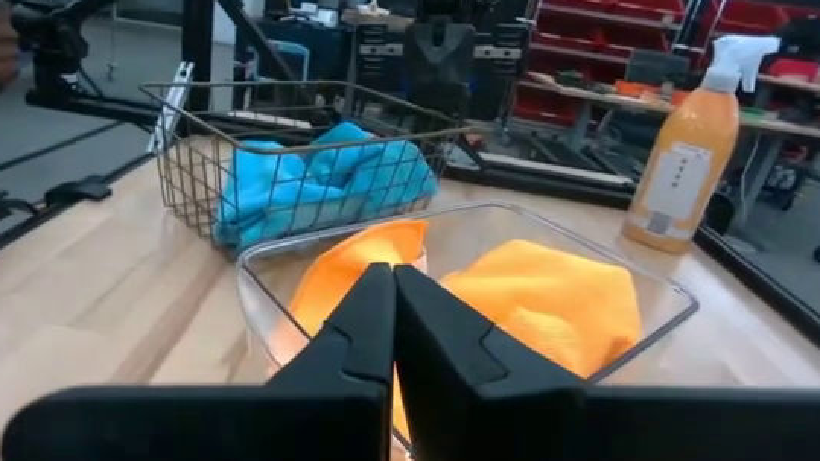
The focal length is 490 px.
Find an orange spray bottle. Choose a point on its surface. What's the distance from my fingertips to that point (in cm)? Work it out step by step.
Where the fingertips would meet: at (395, 283), depth ≈ 10.9 cm
Orange spray bottle: at (689, 155), depth ≈ 55.3 cm
Forward = object depth - fingertip depth = 55.3 - 10.9 = 44.4 cm
Right of the fingertips ≈ 37.7 cm
Down from the fingertips ≈ -6.7 cm
Distance = √(forward² + right² + down²) = √(44.4² + 37.7² + (-6.7)²) = 58.6 cm
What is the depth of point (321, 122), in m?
0.733
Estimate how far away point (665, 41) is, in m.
3.636
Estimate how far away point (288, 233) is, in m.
0.421
